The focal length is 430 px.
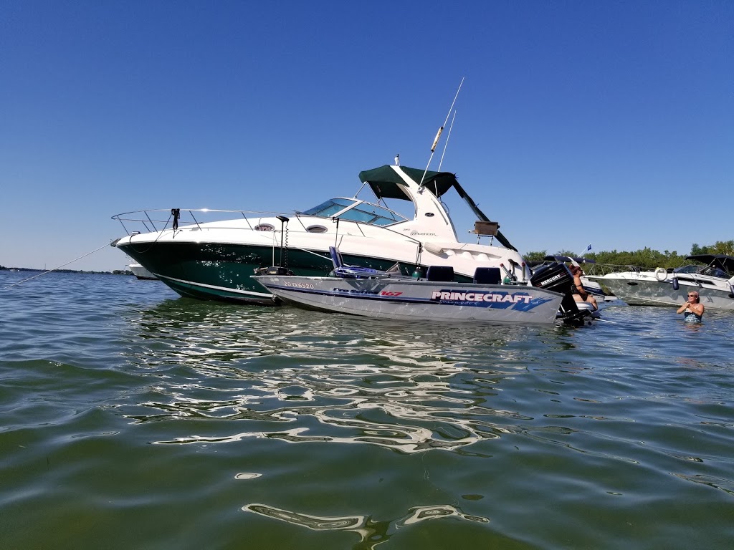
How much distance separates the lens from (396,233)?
1224 centimetres

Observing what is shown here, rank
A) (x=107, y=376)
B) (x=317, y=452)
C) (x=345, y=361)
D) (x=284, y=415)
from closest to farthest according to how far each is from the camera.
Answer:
(x=317, y=452)
(x=284, y=415)
(x=107, y=376)
(x=345, y=361)

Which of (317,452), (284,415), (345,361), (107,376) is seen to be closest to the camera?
(317,452)

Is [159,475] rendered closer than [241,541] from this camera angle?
No

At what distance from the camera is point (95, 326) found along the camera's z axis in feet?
23.8

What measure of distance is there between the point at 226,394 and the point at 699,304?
13327 millimetres

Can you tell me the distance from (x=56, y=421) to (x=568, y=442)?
10.8ft

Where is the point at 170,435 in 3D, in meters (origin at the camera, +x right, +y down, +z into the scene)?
(-1.19, 0.98, 2.62)

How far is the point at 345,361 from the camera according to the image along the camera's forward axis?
16.4 ft

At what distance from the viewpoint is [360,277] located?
9.76 meters

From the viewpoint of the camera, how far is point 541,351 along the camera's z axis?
20.5 ft

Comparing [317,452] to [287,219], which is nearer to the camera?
[317,452]

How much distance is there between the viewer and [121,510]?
1.83 metres

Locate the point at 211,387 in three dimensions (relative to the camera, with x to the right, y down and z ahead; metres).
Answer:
(-1.34, 0.97, 3.71)

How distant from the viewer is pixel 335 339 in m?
6.43

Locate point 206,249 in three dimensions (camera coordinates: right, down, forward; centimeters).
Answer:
(-428, -68, 1148)

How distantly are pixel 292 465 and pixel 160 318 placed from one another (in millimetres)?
7292

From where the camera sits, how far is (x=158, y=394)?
343cm

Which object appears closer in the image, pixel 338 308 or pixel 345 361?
pixel 345 361

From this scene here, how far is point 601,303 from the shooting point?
21.5 meters

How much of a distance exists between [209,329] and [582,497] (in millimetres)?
6325

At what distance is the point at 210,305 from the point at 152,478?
32.1 ft

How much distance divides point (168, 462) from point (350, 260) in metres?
9.67
